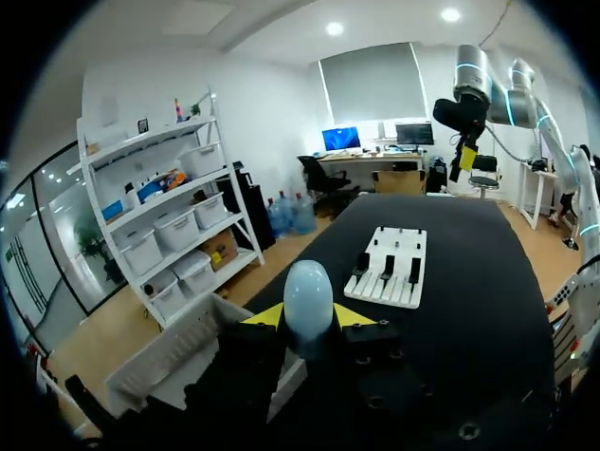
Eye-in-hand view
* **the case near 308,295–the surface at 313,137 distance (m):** 3.42
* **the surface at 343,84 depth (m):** 2.58
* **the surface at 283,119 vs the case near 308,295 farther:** surface at 283,119
